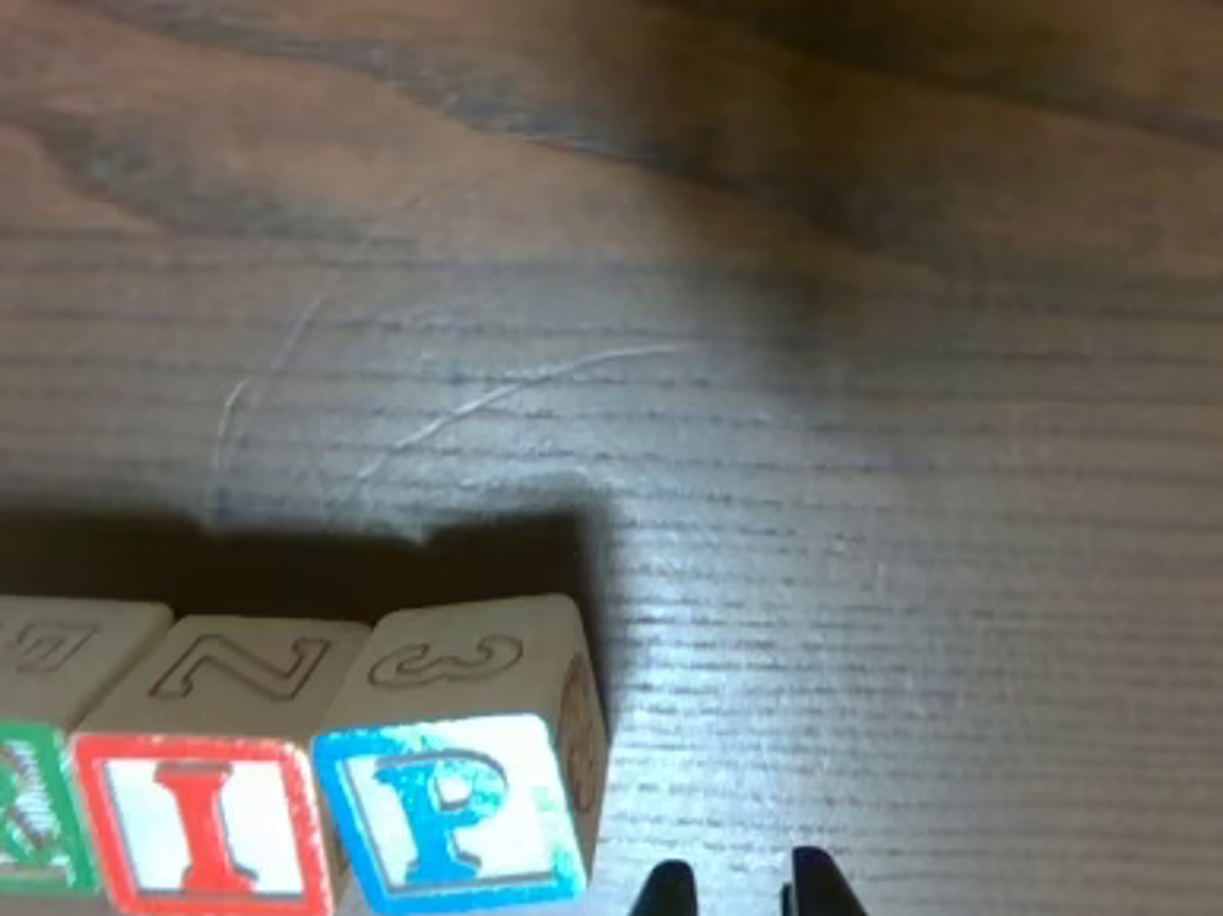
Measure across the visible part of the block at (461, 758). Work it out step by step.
Actual span ≈ 4.1 cm
Endpoints: (443, 610), (480, 909)
Span in the image = √((480 − 443)² + (909 − 610)²) = 301 px
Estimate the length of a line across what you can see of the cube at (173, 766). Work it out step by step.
Actual span ≈ 2.9 cm
Endpoints: (73, 761), (307, 773)
Span in the image = √((307 − 73)² + (773 − 761)²) = 234 px
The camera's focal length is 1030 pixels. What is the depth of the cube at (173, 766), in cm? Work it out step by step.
Distance = focal length × actual span / span in the image = 1030 × 2.9 / 234 = 12.8 cm
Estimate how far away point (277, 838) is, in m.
0.13
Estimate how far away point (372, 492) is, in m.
0.14
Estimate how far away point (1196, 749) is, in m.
0.16
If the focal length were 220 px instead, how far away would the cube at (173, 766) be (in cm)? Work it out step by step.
Distance = focal length × actual span / span in the image = 220 × 2.9 / 234 = 2.7 cm
